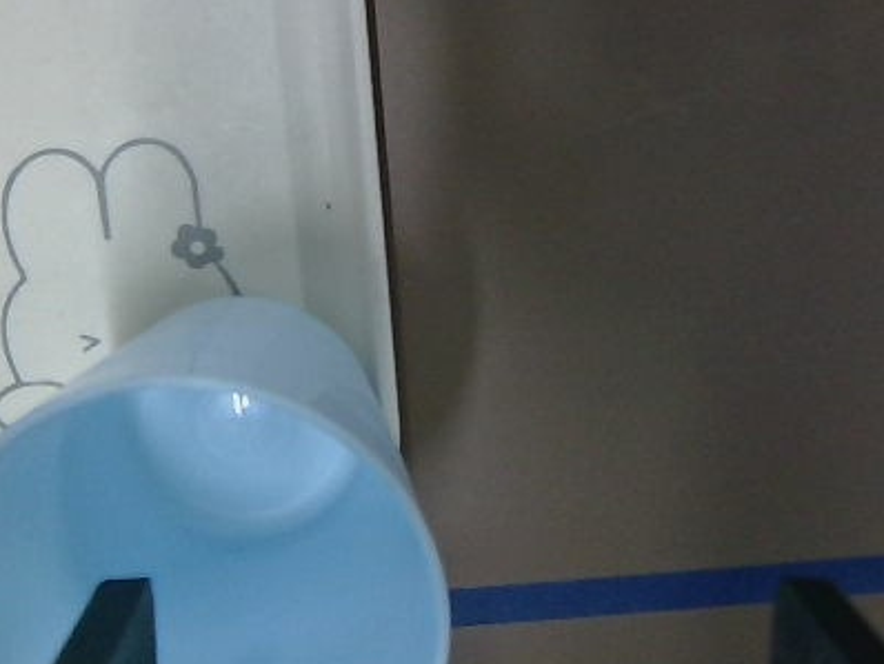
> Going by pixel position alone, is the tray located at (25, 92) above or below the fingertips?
Above
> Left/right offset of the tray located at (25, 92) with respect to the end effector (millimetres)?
Left by 90 millimetres
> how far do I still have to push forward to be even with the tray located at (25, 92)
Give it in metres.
About 0.063 metres
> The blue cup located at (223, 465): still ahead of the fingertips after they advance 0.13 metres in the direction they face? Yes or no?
No
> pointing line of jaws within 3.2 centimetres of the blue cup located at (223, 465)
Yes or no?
No
